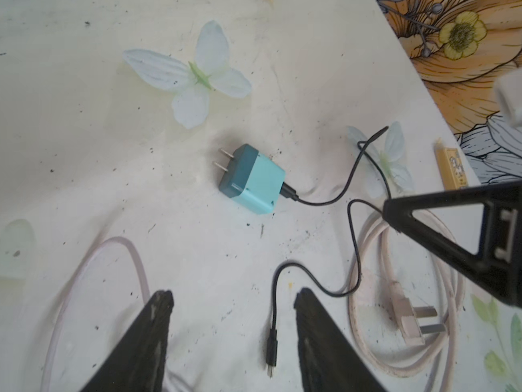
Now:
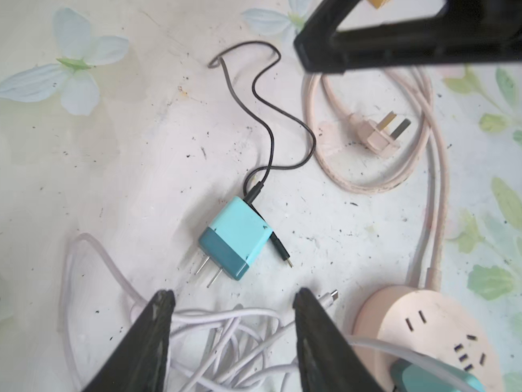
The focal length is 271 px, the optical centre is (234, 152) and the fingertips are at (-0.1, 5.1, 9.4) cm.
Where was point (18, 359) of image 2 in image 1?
out of view
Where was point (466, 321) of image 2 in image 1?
out of view
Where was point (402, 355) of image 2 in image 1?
out of view
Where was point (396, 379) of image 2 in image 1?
out of view
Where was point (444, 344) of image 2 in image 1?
out of view
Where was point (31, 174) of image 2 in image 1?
[112, 150]
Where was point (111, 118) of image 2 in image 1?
[204, 144]
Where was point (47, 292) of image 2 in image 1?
[62, 274]
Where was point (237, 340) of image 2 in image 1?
out of view
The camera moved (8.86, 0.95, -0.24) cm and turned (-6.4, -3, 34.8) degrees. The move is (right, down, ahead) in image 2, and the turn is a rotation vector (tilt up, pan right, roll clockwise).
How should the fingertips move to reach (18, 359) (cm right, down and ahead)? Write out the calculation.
Match in image 1: out of view, so can't triangulate
Estimated depth ≈ 17.9 cm
Right of the camera ≈ -14.3 cm
Down from the camera ≈ 12.8 cm
Offset = (right, down, depth) − fingertips = (-14.3, 12.8, 17.9) − (-0.1, 5.1, 9.4) = (-14.2, 7.7, 8.5) cm
Between the fingers? no
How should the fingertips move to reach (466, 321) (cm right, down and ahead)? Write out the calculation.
Match in image 1: out of view, so can't triangulate
Estimated depth ≈ 20.6 cm
Right of the camera ≈ 17.7 cm
Down from the camera ≈ 12.1 cm
Offset = (right, down, depth) − fingertips = (17.7, 12.1, 20.6) − (-0.1, 5.1, 9.4) = (17.8, 7.0, 11.2) cm
Between the fingers? no
